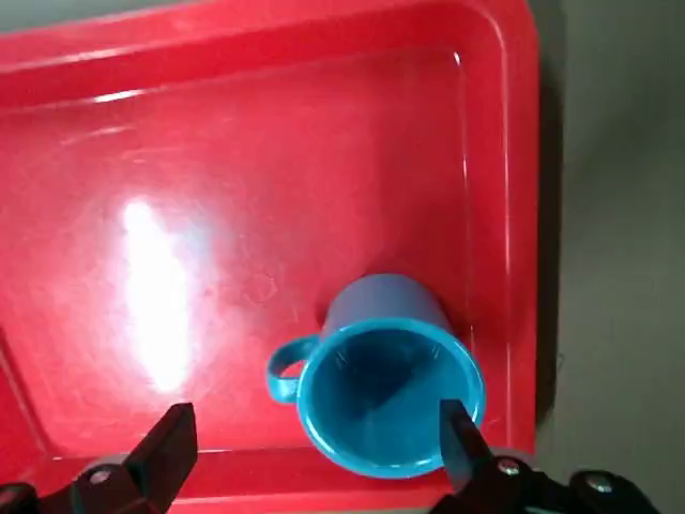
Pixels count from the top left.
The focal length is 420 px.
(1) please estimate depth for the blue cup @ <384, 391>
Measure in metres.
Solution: 0.225
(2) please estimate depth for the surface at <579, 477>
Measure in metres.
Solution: 0.091
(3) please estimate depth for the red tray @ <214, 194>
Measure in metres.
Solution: 0.215
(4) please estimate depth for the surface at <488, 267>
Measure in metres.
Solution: 0.202
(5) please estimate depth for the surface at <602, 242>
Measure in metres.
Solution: 0.213
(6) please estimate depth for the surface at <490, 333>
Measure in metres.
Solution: 0.212
